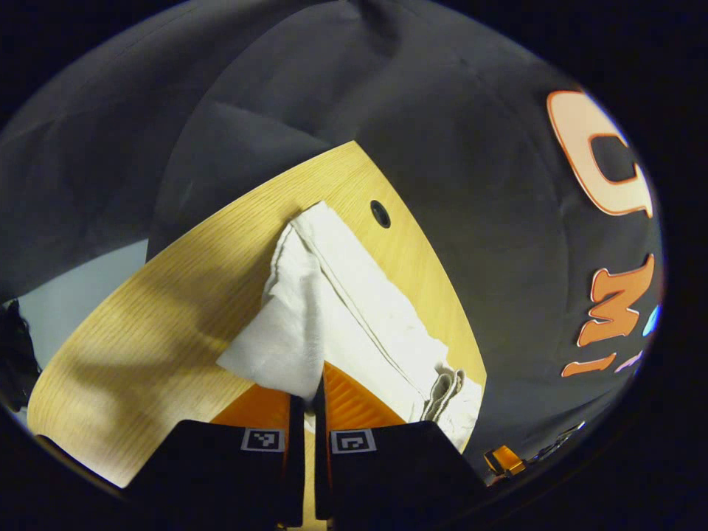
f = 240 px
[request] Is the point at <432, 262> nearer the camera than the point at <300, 374>, or is it the reverse?
[reply] point at <300, 374>
[request] Please determine how far apart the point at <391, 374> and the point at <432, 262> are. Use m. Digits only.
[reply] 0.313
[request] which is nearer, the point at <482, 271> or the point at <149, 155>
[reply] point at <149, 155>
[request] For this image, determine the depth of the point at <324, 192>. Use m. Digits only.
[reply] 0.283
[request] Looking at this photo, what's the depth of the point at <391, 374>? Use m. Digits only.
[reply] 0.263
[request] Report the point-to-point distance between the point at <397, 352> and the point at <149, 155>. Use m. Digits only.
[reply] 0.501
[request] How far away from the viewer does the point at <397, 352> sit? Use m. Digits only.
[reply] 0.284
